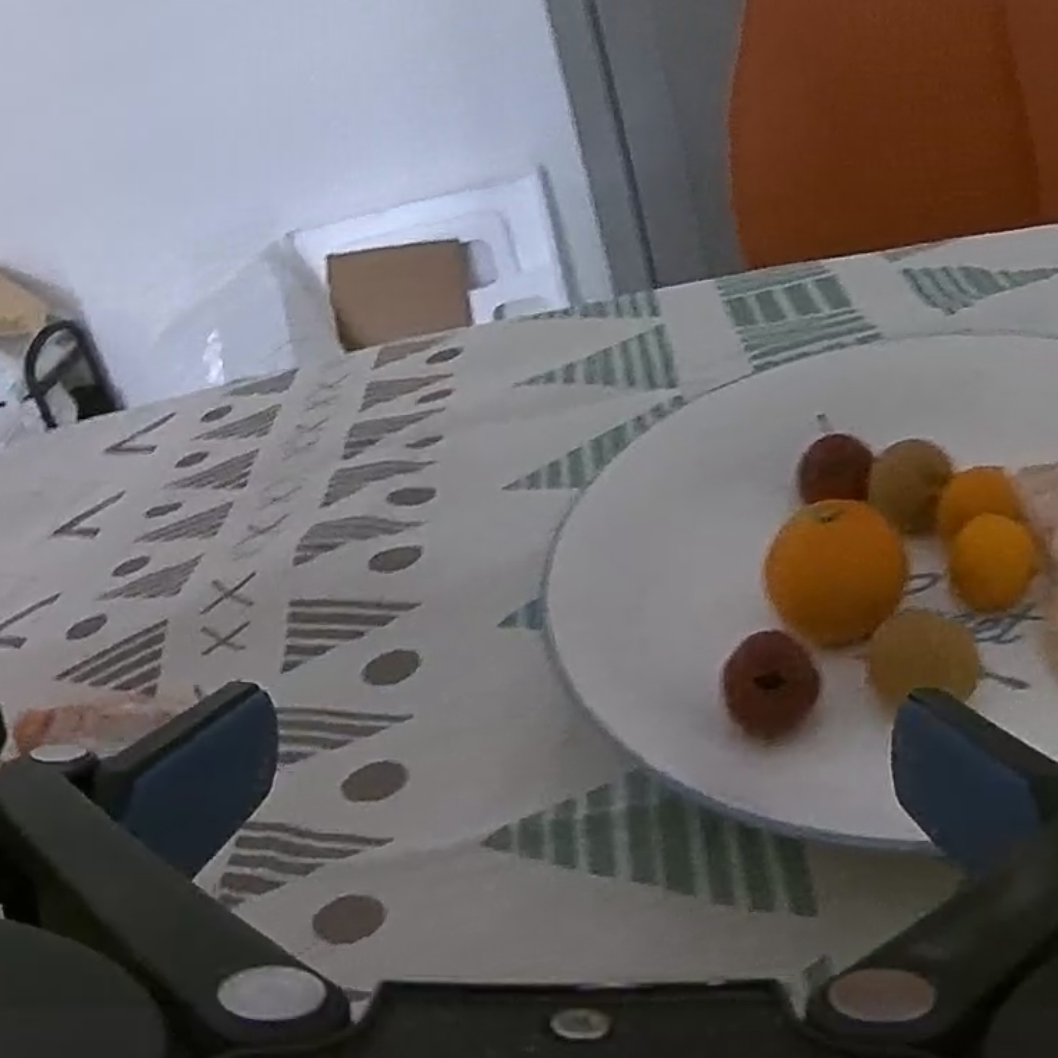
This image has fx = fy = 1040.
* **Euclidean distance the plate located at (654, 592) to the orange located at (994, 554):** 92 mm
* **true width of the brown round fruit located at (770, 680):** 24 mm
* **far object the plate located at (654, 592) vs the brown round fruit located at (770, 680):** the plate
